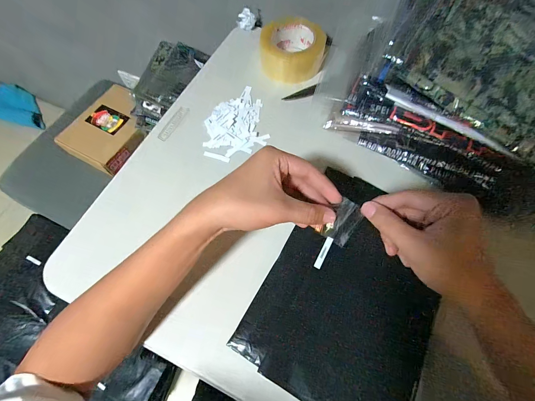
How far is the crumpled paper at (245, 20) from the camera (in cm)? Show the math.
Edges: (246, 7), (246, 30)
Real size ≈ 4.9 cm
Size in pixels = 30 - 7 = 23 px
Focal length ≈ 260 px
Distance from the camera = focal length · real size / size in pixels = 260 · 4.9 / 23 = 55.4 cm
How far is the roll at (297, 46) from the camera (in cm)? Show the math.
Edges: (259, 49), (325, 49)
Real size ≈ 12.3 cm
Size in pixels = 325 - 259 = 66 px
Distance from the camera = focal length · real size / size in pixels = 260 · 12.3 / 66 = 48.5 cm
